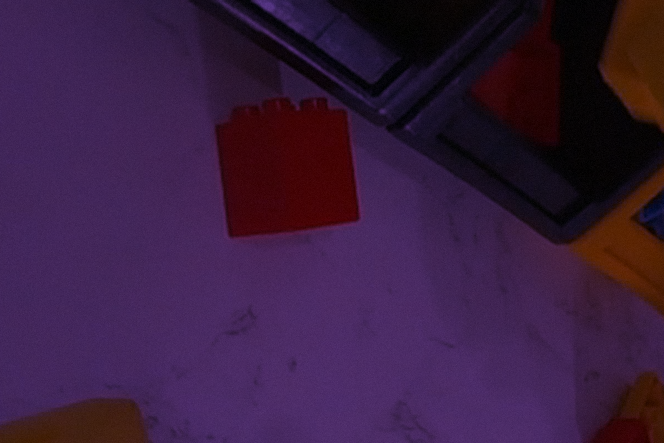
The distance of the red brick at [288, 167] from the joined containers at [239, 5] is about 0.051 m.
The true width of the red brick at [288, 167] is 0.044 m.
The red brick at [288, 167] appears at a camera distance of 0.272 m.
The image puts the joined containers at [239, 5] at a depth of 0.261 m.
